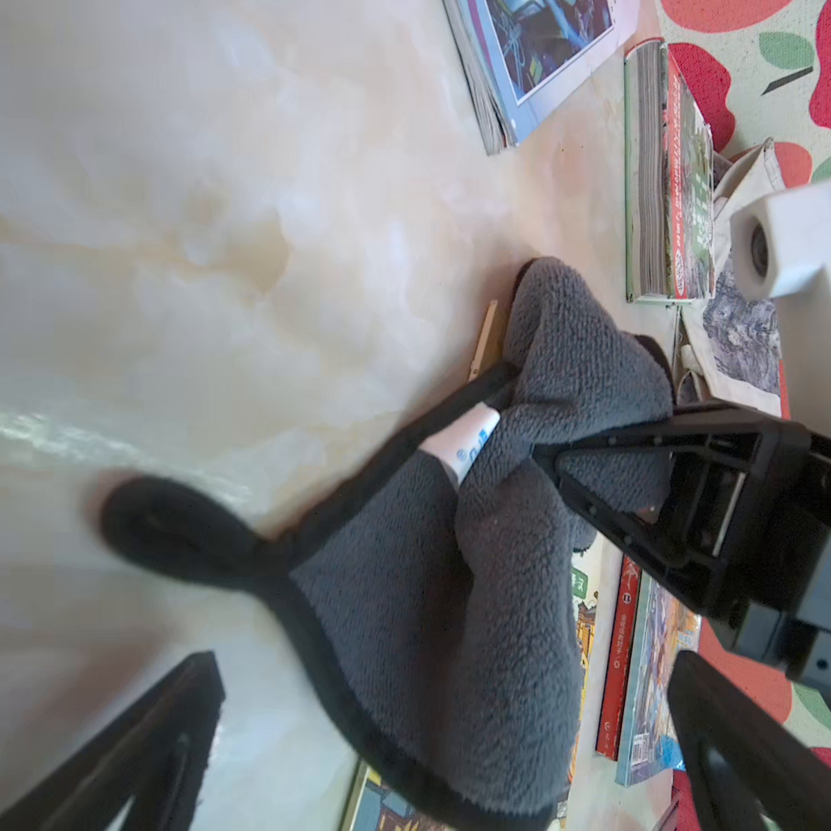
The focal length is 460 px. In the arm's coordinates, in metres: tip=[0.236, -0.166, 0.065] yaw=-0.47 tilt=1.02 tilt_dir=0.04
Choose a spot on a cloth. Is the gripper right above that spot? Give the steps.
Cloth: pixel (413, 586)
Going straight down, the gripper lands at: (292, 605)
Gap right in the image: about 0.042 m
Gap up in the image: about -0.008 m, ignoring height (the point only appears above the landing spot because of the viewpoint)
Image right, in the arm's axes = (cos(yaw), sin(yaw)) = (cos(-0.47), sin(-0.47)) = (0.892, -0.453)
Image up, in the arm's axes = (-sin(yaw), cos(yaw)) = (0.453, 0.892)
Move = gap right * image right + gap up * image up = 0.042 * (0.892, -0.453) + (-0.008) * (0.453, 0.892) = (0.034, -0.026) m
Target = tip + move = (0.236, -0.166) + (0.034, -0.026) = (0.270, -0.192) m
Distance to move = sqrt(0.034^2 + (-0.026)^2) = 0.043 m
Lined up (within 0.02 m)? 0.043 >= 0.02, so no
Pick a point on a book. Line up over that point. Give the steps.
Book: pixel (667, 133)
Going straight down, the gripper lands at: (292, 605)
Gap right in the image: about 0.319 m
Gap up in the image: about 0.236 m
Image right, in the arm's axes = (cos(yaw), sin(yaw)) = (cos(-0.47), sin(-0.47)) = (0.892, -0.453)
Image up, in the arm's axes = (-sin(yaw), cos(yaw)) = (0.453, 0.892)
Move = gap right * image right + gap up * image up = 0.319 * (0.892, -0.453) + 0.236 * (0.453, 0.892) = (0.391, 0.066) m
Target = tip + move = (0.236, -0.166) + (0.391, 0.066) = (0.627, -0.100) m
Distance to move = sqrt(0.391^2 + 0.066^2) = 0.397 m
Lined up before the move (within 0.02 m)? 0.397 >= 0.02, so no
